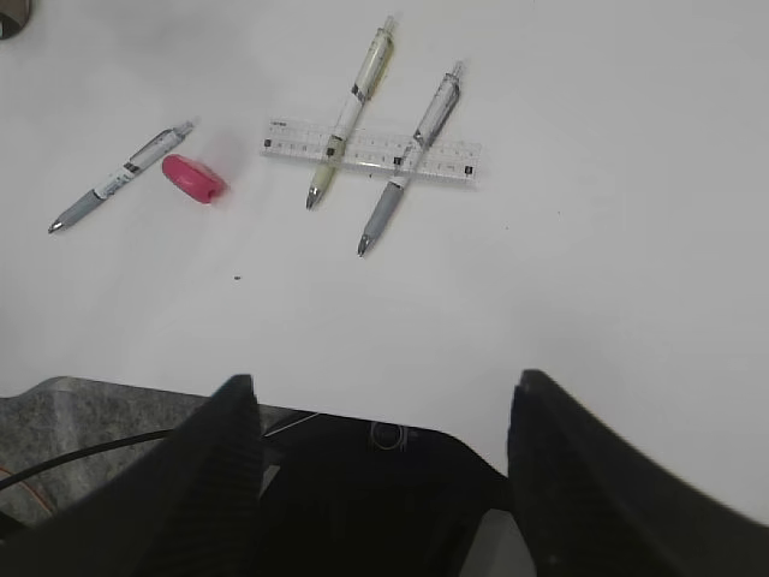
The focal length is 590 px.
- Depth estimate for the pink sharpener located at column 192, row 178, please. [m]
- 0.423 m.
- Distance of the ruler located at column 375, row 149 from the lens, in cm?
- 41.4 cm.
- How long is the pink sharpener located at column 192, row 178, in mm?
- 47 mm.
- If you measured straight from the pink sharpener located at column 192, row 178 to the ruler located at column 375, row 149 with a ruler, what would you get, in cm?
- 13.2 cm.
